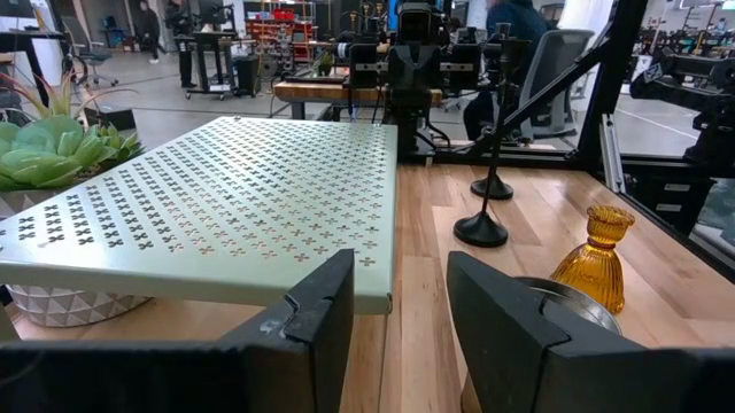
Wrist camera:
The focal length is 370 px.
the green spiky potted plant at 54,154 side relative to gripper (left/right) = left
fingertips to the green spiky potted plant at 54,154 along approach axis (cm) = 18.4
